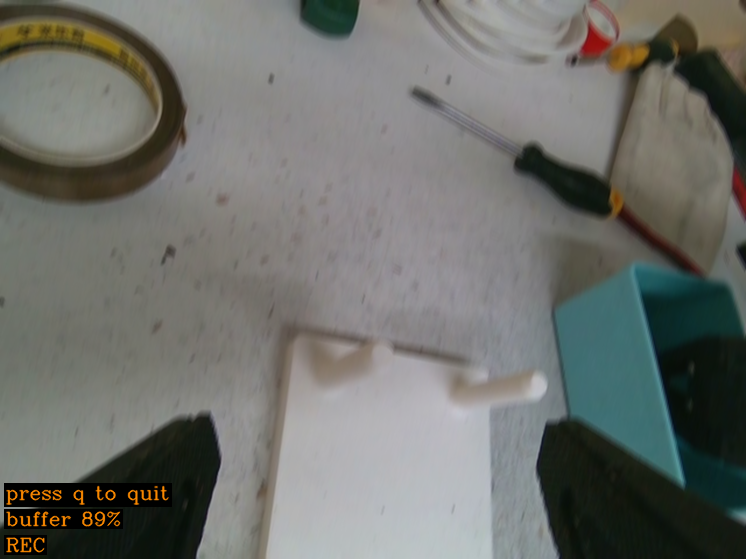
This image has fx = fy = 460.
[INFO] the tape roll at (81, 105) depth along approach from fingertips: 6.8 inches
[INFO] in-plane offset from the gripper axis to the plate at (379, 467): Left by 0.1 inches, then down by 4.1 inches
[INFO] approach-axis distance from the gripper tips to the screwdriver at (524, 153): 11.7 inches
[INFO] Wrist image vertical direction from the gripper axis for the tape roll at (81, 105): Up
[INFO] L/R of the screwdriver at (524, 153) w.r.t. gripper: Right
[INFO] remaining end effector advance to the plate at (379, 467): 3.6 inches
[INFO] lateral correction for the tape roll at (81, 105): Left
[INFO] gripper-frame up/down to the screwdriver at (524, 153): Up by 0.4 inches
